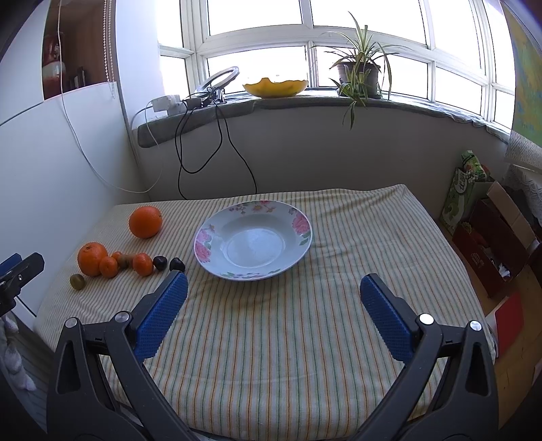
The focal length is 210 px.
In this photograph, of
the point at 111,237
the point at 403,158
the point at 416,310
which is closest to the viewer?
the point at 416,310

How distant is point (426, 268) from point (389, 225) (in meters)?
0.111

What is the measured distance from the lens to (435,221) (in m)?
0.662

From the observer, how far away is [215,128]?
0.552 metres

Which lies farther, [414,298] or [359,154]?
[359,154]

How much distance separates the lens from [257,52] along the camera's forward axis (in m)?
1.004

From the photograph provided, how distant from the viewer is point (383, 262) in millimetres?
264

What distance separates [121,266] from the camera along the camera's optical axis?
30.1 cm

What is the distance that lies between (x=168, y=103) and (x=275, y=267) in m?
0.598

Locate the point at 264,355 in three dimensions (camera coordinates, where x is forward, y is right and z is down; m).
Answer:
(0.183, -0.006, 0.148)

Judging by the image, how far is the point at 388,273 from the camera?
0.808 feet

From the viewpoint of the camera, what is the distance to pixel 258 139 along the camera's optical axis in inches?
22.40

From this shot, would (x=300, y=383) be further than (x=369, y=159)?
No

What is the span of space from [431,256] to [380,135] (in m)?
0.414

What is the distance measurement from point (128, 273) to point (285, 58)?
1330 millimetres

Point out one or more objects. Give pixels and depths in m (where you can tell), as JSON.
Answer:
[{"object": "potted plant", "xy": [361, 73], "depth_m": 0.368}, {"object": "empty floral plate", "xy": [254, 237], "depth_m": 0.335}, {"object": "yellow bowl", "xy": [276, 87], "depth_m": 0.483}, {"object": "oranges", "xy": [92, 259]}, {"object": "striped cloth", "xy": [288, 339], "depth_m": 0.197}]

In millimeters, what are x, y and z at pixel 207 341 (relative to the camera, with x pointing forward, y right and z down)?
(198, -72, 145)

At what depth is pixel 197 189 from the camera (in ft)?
2.197
